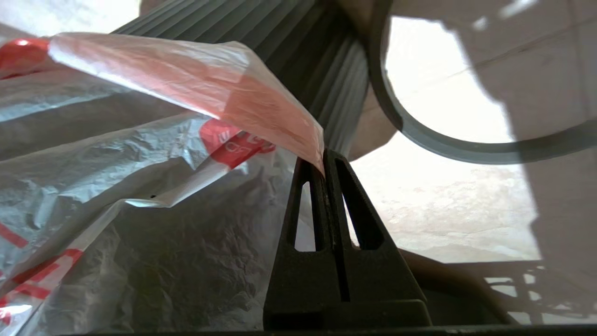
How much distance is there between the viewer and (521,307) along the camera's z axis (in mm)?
559

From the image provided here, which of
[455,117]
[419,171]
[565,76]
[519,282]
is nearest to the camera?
[565,76]

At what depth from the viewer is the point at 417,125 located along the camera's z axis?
0.347 meters

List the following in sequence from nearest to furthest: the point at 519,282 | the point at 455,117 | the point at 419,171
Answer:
1. the point at 455,117
2. the point at 419,171
3. the point at 519,282

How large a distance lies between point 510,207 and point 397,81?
9.49 inches

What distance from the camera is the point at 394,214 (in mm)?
473

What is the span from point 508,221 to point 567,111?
0.182m

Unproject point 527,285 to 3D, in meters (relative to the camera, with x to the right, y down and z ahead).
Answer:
(0.388, 0.199, 0.507)

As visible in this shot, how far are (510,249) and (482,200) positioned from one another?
4.86 inches

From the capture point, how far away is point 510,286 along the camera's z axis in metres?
0.521

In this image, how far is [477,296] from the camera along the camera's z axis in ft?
1.782

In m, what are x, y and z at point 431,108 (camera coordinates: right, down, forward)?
(0.143, -0.066, 0.327)

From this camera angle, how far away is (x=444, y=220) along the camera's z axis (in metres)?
0.450

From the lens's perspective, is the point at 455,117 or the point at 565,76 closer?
the point at 565,76

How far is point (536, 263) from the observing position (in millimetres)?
460

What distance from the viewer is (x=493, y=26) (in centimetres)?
25.7

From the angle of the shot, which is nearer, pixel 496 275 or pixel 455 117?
pixel 455 117

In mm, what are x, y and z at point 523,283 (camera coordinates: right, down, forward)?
(380, 196, 506)

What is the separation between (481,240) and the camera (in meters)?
0.457

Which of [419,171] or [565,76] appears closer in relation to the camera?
[565,76]

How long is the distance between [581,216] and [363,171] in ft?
0.904

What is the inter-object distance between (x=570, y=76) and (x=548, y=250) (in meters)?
0.286

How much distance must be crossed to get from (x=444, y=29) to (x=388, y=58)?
0.055m
